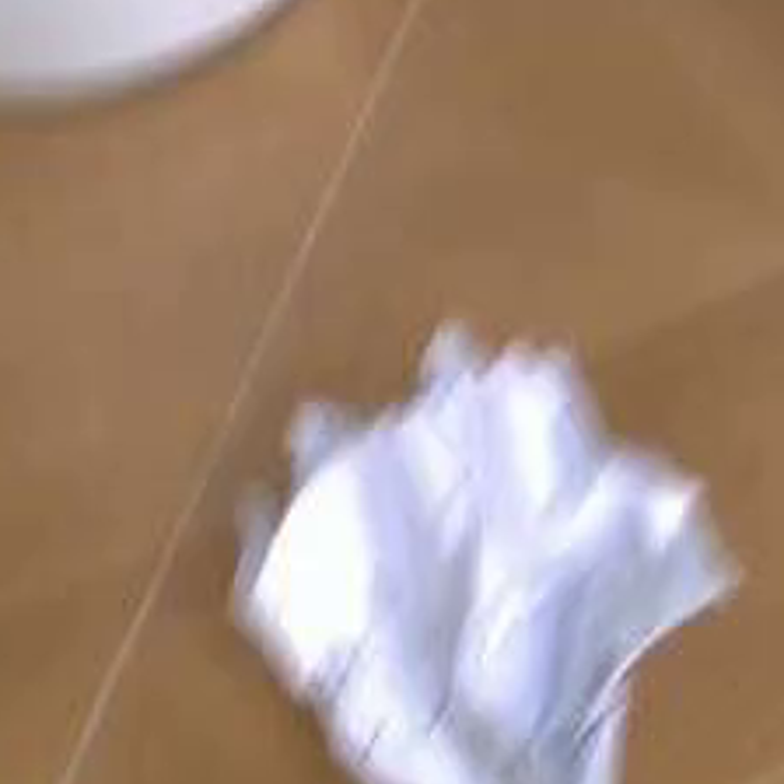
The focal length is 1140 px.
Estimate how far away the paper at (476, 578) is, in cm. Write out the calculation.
Real size ≈ 11.7 cm
Edges: (289, 476), (636, 666)
Size in pixels = √((636 − 289)² + (666 − 476)²) = 396 px
Distance from the camera = focal length × real size ÷ size in pixels = 1140 × 11.7 ÷ 396 = 33.7 cm
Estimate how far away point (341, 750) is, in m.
0.387
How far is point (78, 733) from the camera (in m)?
0.395
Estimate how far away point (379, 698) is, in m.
0.358
